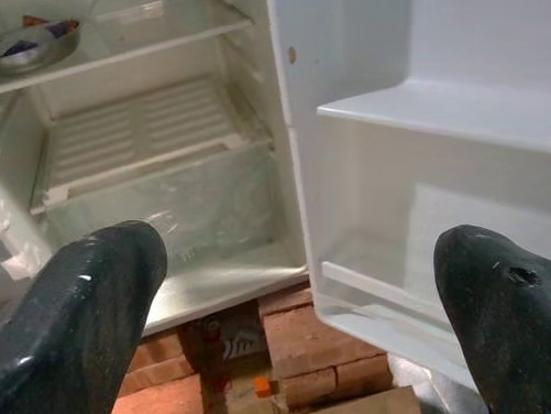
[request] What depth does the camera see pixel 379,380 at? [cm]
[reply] The camera is 81.7 centimeters from pixel 379,380.
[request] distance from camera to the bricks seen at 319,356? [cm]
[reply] 75.4 centimeters, roughly.
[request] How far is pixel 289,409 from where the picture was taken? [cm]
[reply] Looks like 81.6 centimeters.
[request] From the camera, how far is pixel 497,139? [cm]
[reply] Its depth is about 36.0 centimeters.
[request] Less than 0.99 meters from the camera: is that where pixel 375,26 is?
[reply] Yes
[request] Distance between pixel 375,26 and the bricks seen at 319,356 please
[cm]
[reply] Best guess: 53.5 centimeters.
